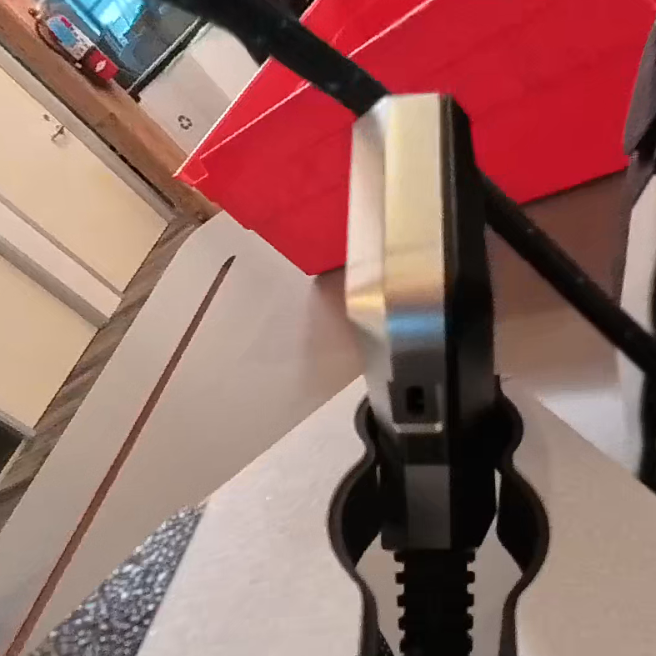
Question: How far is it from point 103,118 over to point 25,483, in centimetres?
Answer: ~184 centimetres.

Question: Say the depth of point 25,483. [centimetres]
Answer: ~358 centimetres.

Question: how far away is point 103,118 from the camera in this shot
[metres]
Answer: ~3.72 metres.

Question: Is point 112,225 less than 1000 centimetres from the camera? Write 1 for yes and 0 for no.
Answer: 1

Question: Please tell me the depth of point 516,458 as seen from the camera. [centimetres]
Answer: ~10 centimetres.

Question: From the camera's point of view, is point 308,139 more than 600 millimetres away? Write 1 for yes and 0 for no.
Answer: 0

